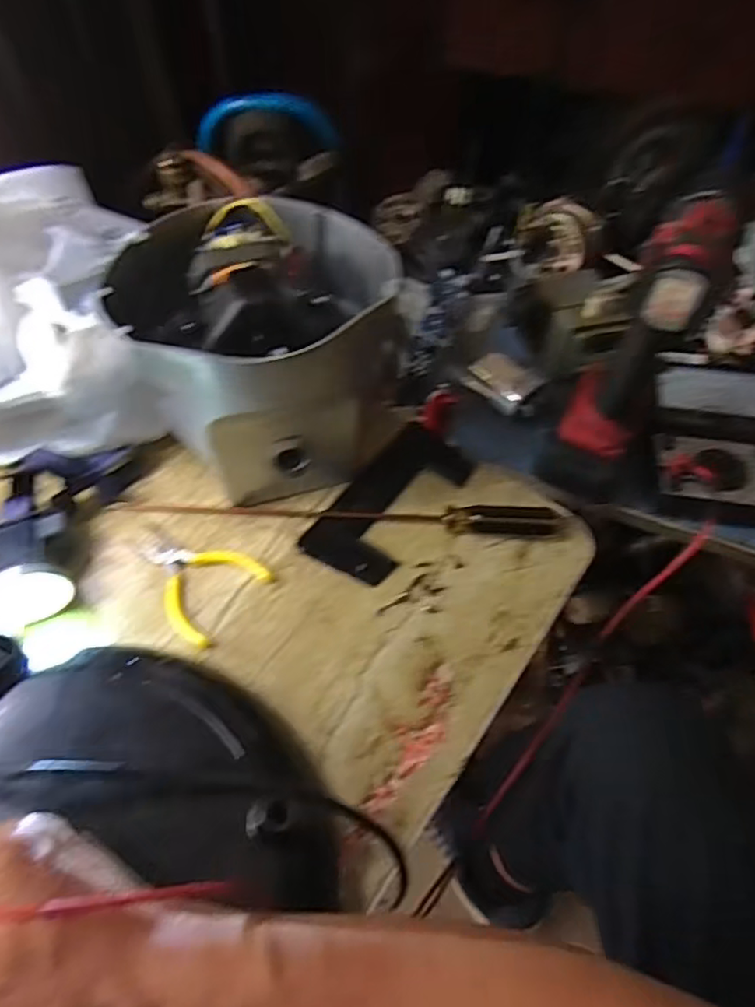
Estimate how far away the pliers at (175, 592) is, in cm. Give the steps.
Edges: (145, 551), (275, 580)
True span across the line of sight ≈ 10.9 cm
Apparent span = √((275 - 145)² + (580 - 551)²) = 133 px
Focal length ≈ 620 px
Distance from the camera = focal length × true span / apparent span = 620 × 10.9 / 133 = 50.8 cm
